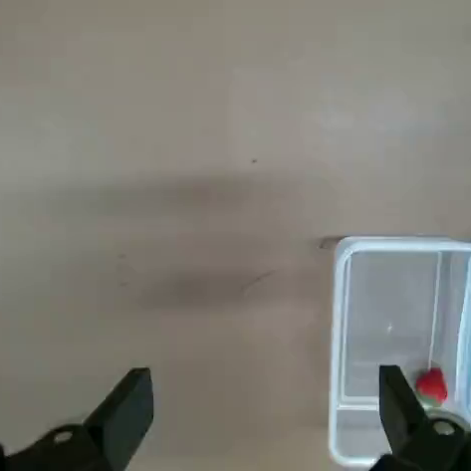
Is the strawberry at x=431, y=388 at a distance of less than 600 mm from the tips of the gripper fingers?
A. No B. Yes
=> B.
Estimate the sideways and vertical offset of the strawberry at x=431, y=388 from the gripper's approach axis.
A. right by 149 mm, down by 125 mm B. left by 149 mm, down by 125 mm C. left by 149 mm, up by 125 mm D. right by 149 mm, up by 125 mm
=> A.
